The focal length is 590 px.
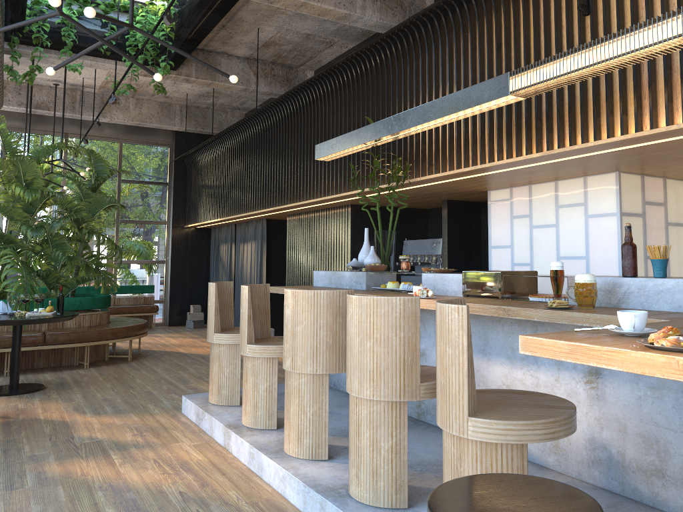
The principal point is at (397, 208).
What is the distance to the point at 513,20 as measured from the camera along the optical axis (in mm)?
4523

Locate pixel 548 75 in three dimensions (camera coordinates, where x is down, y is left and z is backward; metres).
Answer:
(-0.78, -0.87, -3.44)

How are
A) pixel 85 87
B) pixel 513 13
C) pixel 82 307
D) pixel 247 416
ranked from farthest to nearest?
pixel 85 87
pixel 82 307
pixel 513 13
pixel 247 416

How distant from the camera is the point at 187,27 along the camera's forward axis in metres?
6.96

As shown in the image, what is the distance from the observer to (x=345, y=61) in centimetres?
647

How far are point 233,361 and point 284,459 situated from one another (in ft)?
4.88

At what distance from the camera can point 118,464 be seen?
3768 mm

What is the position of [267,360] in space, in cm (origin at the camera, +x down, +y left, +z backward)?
(104, 89, -406)

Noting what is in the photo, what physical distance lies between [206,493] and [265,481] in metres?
0.33

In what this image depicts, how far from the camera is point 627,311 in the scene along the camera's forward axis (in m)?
1.87

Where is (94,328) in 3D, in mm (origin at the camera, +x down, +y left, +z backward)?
(1492, 3780, -7377)

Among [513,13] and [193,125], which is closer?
[513,13]

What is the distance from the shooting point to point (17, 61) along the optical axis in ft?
23.4

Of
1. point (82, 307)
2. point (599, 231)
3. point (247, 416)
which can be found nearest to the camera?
point (247, 416)

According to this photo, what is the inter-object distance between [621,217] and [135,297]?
10.2m

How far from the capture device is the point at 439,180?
5403 millimetres

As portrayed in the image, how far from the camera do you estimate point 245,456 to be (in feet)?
12.3

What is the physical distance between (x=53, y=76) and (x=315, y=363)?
9.11 meters

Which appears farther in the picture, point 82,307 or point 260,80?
point 260,80

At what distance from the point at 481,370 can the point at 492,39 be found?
2.62m

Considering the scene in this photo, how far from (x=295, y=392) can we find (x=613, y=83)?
109 inches

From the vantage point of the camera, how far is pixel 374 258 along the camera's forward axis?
5.18m
